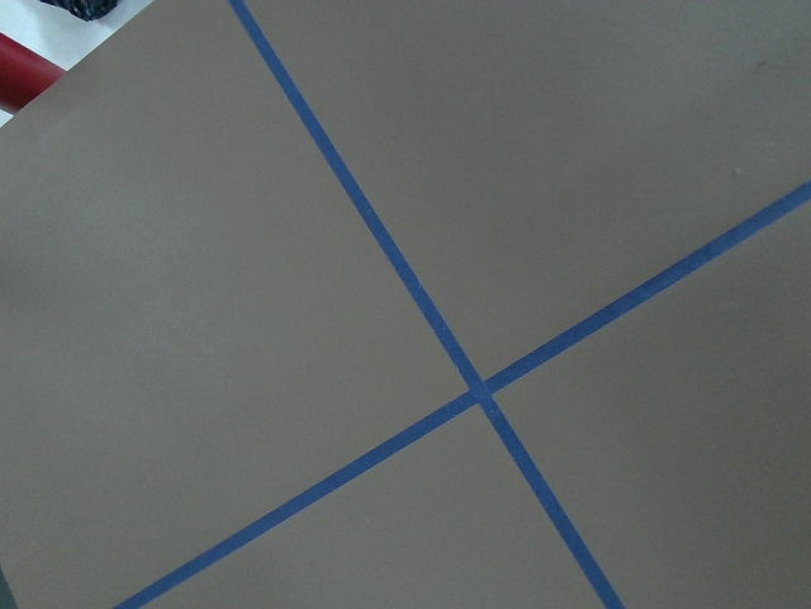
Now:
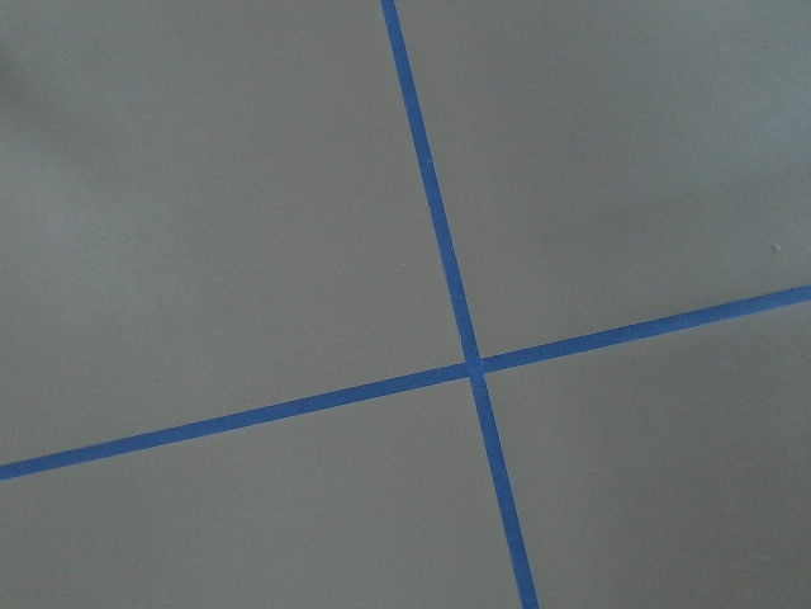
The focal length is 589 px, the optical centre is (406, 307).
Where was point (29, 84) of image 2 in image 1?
[1, 269]
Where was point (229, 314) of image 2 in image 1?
[242, 417]
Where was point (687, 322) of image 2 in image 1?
[671, 277]
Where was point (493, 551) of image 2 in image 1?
[558, 561]
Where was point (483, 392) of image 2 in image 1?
[496, 413]
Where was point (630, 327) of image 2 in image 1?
[616, 302]
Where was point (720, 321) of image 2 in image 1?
[704, 265]
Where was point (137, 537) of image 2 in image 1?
out of view
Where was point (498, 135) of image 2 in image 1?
[426, 160]
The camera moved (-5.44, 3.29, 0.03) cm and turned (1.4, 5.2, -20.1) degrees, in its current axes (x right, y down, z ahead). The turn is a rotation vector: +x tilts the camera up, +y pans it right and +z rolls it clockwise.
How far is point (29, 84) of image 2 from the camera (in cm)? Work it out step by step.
Match in image 1: (1, 269)
Lens distortion: small
With the camera's turn undone = (1, 269) rotated by (-1.4, -5.2, 20.1) degrees = (-41, 126)
Disparity in x = -41 - 29 = -70 px
Pixels from centre = -41 - 406 = -447 px
Depth = (focal length · move right - pixels from centre · move ahead) / disparity = (589 · (-5.44) - (-447) · 0.03) / (-70) = (-3204.16 - (-13.41)) / (-70) = -3190.75 / (-70) = 45.6 cm
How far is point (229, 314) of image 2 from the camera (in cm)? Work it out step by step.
Match in image 1: (242, 417)
Lens distortion: small
With the camera's turn undone = (242, 417) rotated by (-1.4, -5.2, 20.1) degrees = (151, 361)
Disparity in x = 151 - 229 = -78 px
Pixels from centre = 151 - 406 = -255 px
Depth = (focal length · move right - pixels from centre · move ahead) / disparity = (589 · (-5.44) - (-255) · 0.03) / (-78) = (-3204.16 - (-7.65)) / (-78) = -3196.51 / (-78) = 41.0 cm
